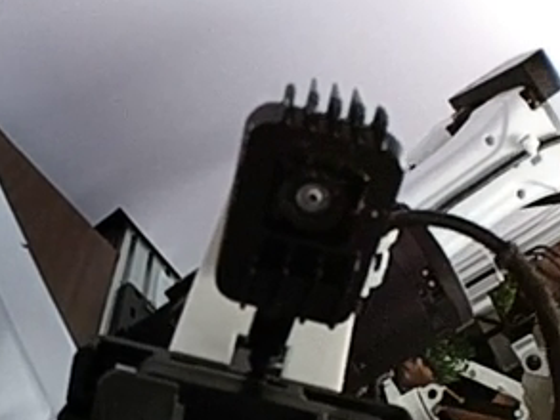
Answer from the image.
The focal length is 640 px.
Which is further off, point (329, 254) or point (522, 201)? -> Point (522, 201) is further away.
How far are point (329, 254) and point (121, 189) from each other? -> approx 23.2 inches
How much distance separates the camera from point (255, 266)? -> It's roughly 6.0 inches from the lens.
